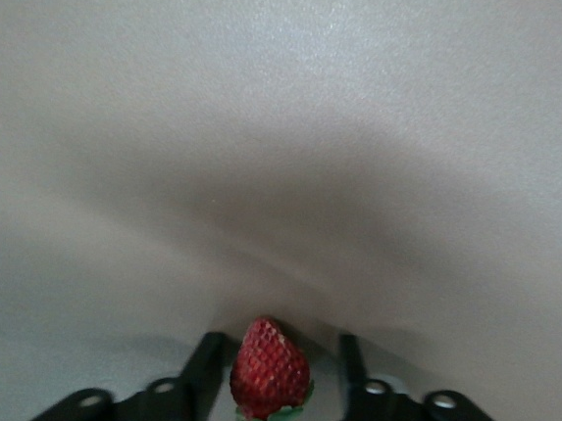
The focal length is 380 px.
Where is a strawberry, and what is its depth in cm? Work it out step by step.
Location: (271, 375)
Edge pixels: (231, 372), (309, 372)
Apparent span = 309 - 231 = 78 px
Actual span ≈ 2.7 cm
Depth = focal length * actual span / apparent span = 380 * 2.7 / 78 = 13.2 cm
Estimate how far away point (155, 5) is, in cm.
11.8
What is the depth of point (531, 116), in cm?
12.6
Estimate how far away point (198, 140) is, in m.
0.13
